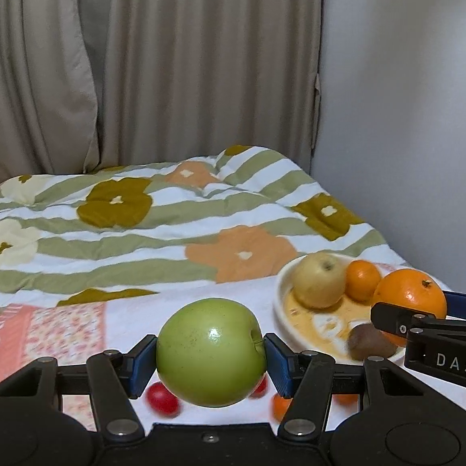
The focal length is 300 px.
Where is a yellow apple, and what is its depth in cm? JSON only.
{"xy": [319, 280], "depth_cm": 35.0}
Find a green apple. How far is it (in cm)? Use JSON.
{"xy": [211, 351], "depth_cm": 12.2}
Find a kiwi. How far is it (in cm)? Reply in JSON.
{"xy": [371, 342], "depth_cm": 29.4}
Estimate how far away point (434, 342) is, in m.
0.107
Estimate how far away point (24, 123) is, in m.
0.995
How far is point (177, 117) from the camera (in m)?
1.210
